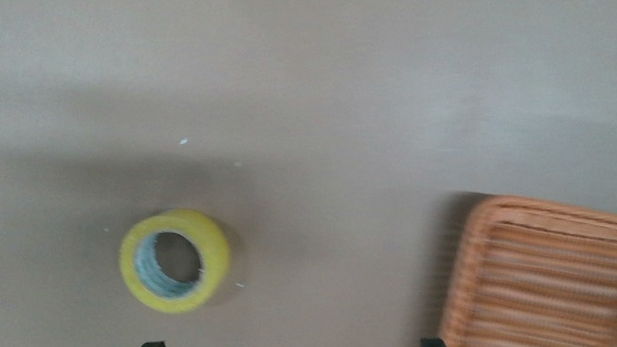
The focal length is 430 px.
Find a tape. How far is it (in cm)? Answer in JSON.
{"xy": [168, 295], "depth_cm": 48.3}
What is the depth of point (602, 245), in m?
0.476
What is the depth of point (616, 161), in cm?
47.0
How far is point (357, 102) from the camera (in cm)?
47.3
